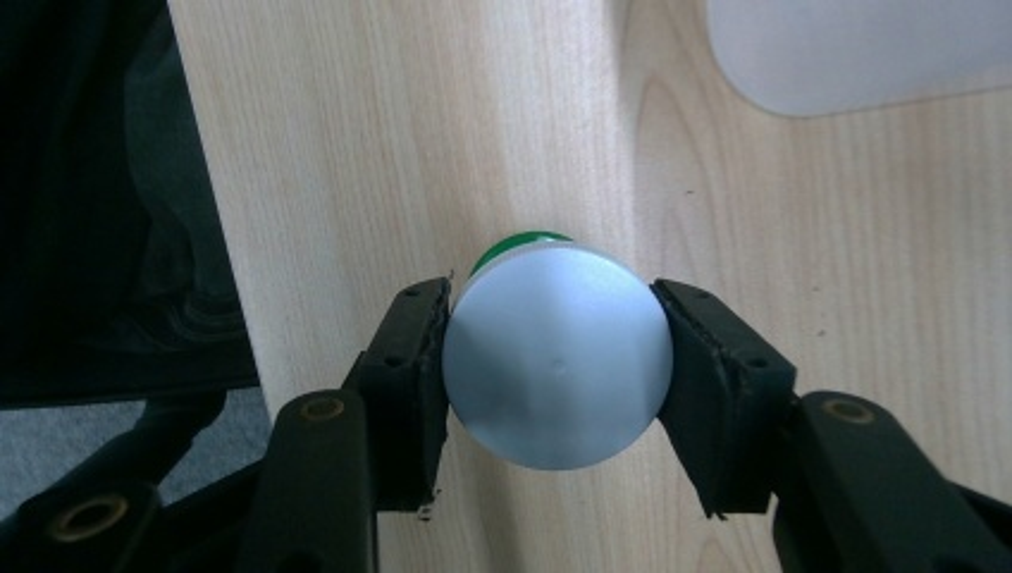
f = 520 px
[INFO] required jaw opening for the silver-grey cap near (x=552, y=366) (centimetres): 3.9
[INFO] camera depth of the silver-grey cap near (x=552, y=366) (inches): 3.4
